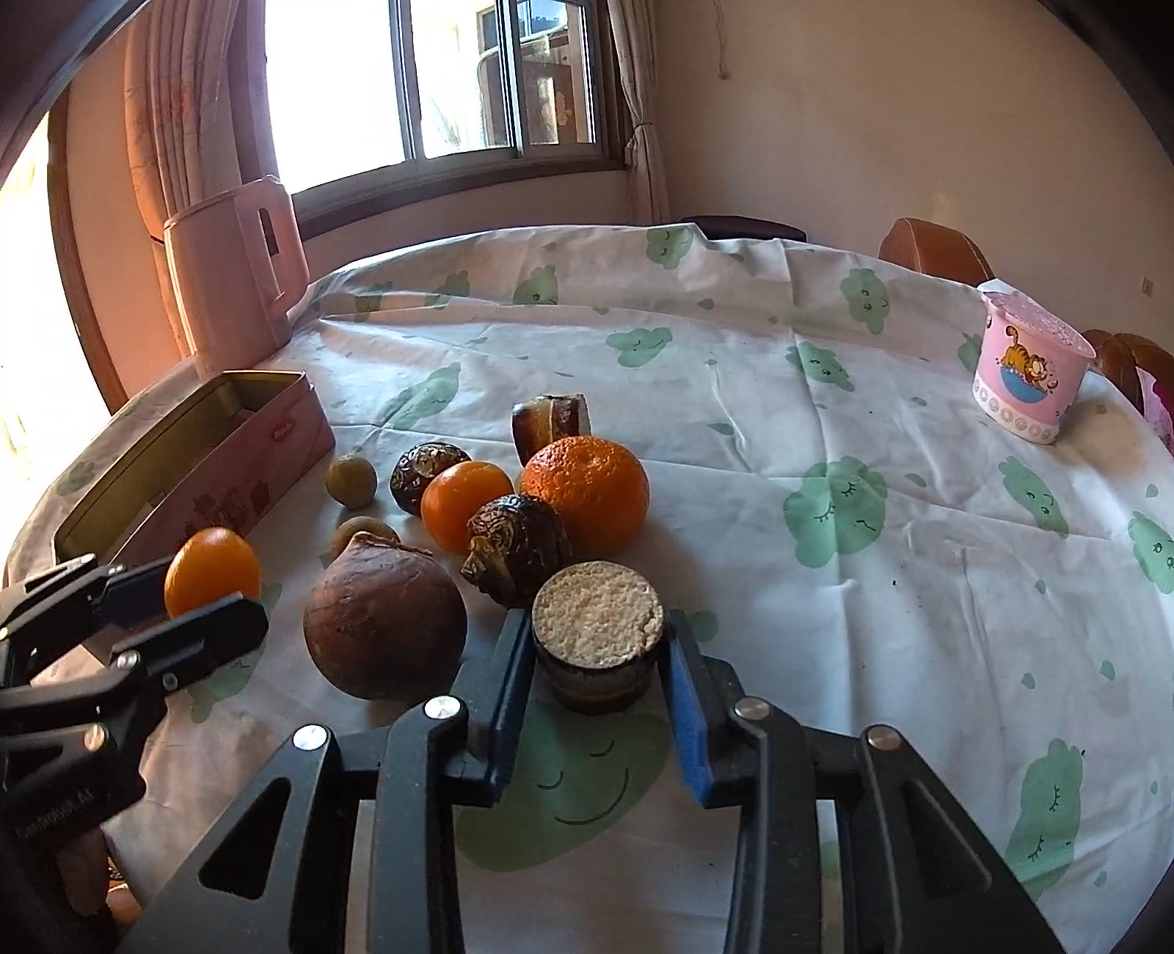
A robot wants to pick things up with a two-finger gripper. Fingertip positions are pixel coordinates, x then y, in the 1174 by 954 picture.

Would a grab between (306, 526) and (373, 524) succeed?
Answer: No

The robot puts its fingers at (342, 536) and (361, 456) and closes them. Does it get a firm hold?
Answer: Yes

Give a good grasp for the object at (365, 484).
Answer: [[335, 527], [376, 458]]

